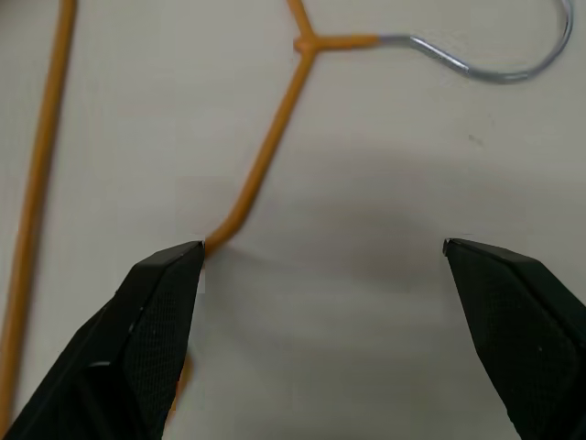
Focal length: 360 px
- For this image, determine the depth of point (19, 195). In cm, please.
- 11.1 centimeters
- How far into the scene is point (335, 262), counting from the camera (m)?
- 0.105 meters
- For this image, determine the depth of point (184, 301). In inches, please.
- 3.3 inches
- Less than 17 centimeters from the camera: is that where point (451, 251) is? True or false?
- true
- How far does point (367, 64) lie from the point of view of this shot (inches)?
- 4.5 inches
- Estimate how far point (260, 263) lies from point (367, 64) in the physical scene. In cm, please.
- 7.1 centimeters
